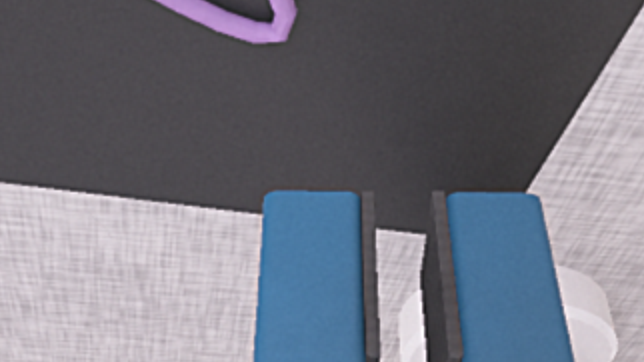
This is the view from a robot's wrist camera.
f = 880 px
**Question:** fingertips—the surface at (571, 171) distance? Measure in centimeters. No need to be exact.
**Answer:** approximately 21 cm

